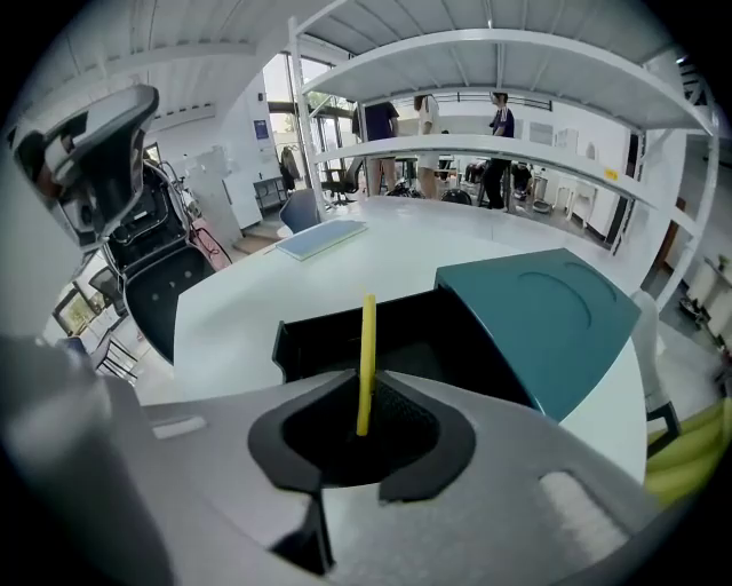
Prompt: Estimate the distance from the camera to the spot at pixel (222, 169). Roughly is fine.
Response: About 230 cm.

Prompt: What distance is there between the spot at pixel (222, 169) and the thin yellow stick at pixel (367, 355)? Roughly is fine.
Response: About 417 cm.

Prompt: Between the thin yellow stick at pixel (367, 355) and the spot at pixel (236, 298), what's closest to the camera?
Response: The thin yellow stick at pixel (367, 355).

